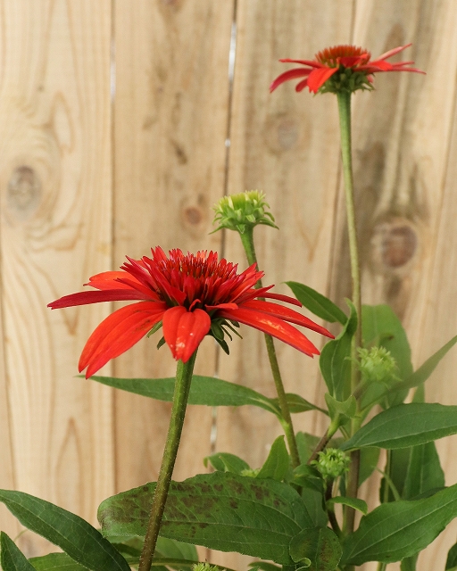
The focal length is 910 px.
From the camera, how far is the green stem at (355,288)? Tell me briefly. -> Along the camera's viewing axis, the green stem at (355,288) is 40.5 centimeters out.
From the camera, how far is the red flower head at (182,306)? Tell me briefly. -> Along the camera's viewing axis, the red flower head at (182,306) is 28.9 centimeters out.
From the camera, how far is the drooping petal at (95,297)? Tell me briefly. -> Along the camera's viewing axis, the drooping petal at (95,297) is 29.4 centimeters out.
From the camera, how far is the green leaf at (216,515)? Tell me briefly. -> Along the camera's viewing axis, the green leaf at (216,515) is 34.8 centimeters out.
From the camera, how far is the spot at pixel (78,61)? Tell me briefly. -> Along the camera's viewing axis, the spot at pixel (78,61) is 59.5 centimeters out.
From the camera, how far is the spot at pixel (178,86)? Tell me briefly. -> Along the camera's viewing axis, the spot at pixel (178,86) is 60.2 centimeters out.
